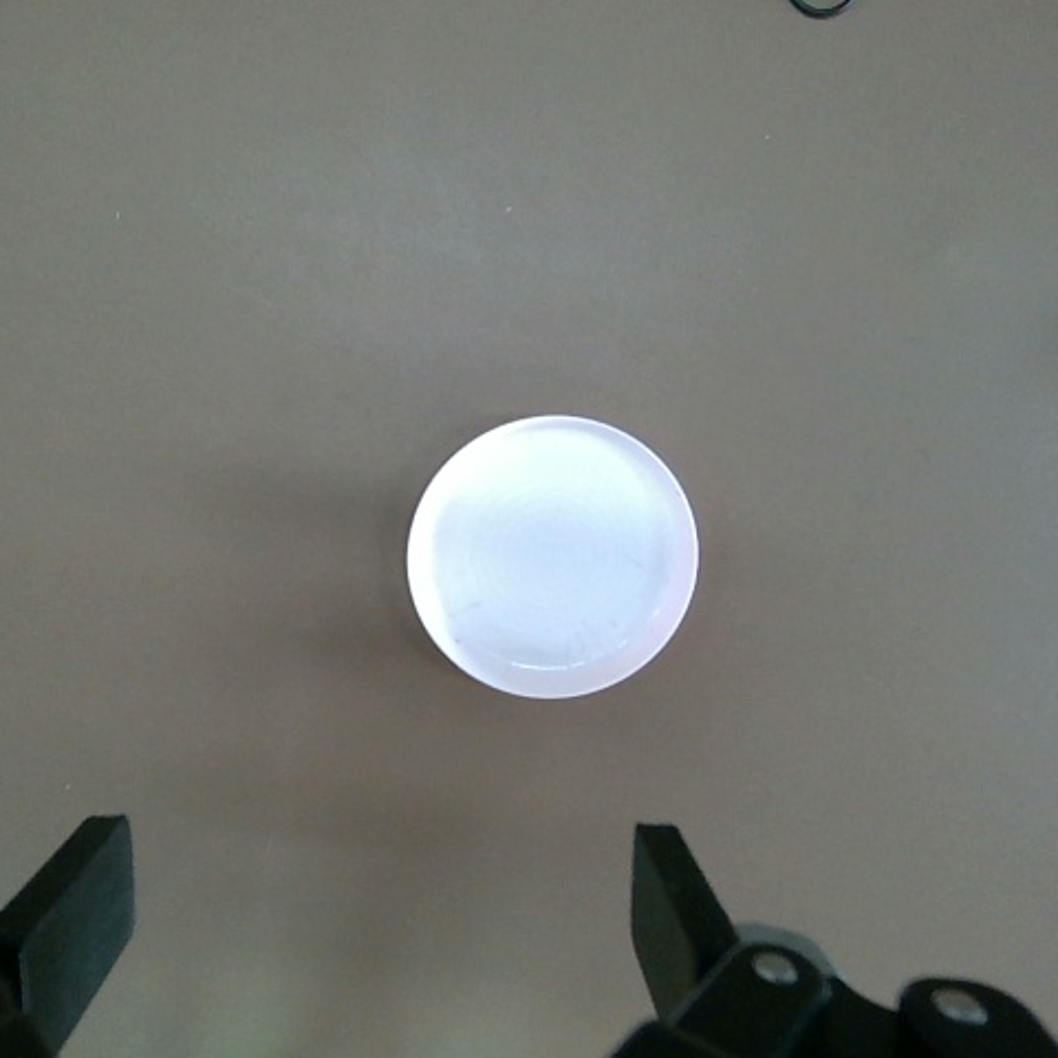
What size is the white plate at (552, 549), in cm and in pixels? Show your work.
Actual span ≈ 18.5 cm
Edges: (408, 557), (697, 557)
Apparent span = 697 − 408 = 289 px
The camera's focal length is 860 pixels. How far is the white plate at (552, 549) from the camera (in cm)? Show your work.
Depth = focal length × actual span ÷ apparent span = 860 × 18.5 ÷ 289 = 55.1 cm
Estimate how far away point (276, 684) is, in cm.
58.5
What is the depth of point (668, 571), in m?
0.554
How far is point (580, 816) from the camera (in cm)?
60.0
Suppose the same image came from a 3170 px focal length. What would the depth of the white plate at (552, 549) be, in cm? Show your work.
Depth = focal length × actual span ÷ apparent span = 3170 × 18.5 ÷ 289 = 202.9 cm
